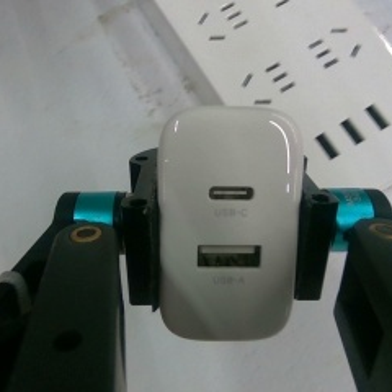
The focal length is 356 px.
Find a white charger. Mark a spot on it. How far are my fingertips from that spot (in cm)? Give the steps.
Where the fingertips would meet: at (214, 216), depth ≈ 11.2 cm
White charger: at (230, 221), depth ≈ 7.2 cm
Forward = object depth - fingertip depth = 7.2 - 11.2 = -4.0 cm
Right of the fingertips ≈ 0.0 cm
Down from the fingertips ≈ -0.1 cm
Straight-line distance = sqrt(forward^2 + right^2 + down^2) = sqrt((-4.0)^2 + 0.0^2 + (-0.1)^2) = 4.0 cm
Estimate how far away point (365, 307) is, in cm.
6.4
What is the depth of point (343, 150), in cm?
16.0
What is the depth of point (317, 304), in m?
0.173
